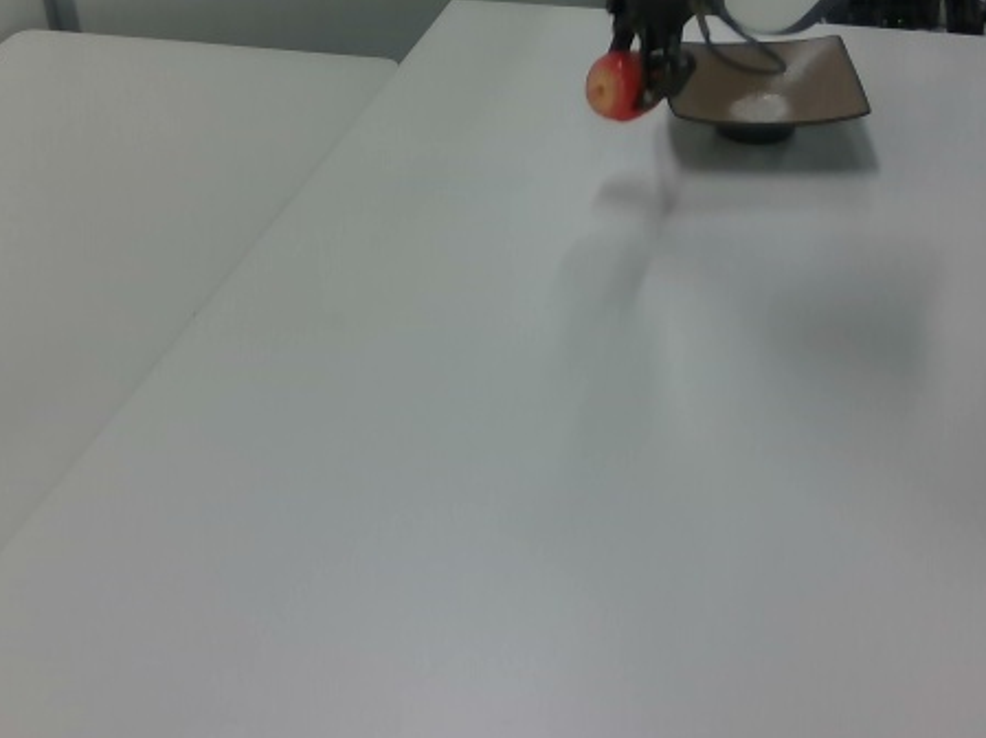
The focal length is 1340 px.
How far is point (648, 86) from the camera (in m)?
1.33
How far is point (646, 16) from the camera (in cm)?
126.2
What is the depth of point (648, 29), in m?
1.29
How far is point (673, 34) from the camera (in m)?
1.28
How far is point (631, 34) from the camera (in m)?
1.38
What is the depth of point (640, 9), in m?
1.26
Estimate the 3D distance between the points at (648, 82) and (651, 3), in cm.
10.0
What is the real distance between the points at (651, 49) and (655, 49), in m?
0.008
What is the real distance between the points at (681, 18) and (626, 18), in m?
0.08
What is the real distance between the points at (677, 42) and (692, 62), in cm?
2.5
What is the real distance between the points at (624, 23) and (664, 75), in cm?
8.0
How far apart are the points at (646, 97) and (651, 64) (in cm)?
4.4
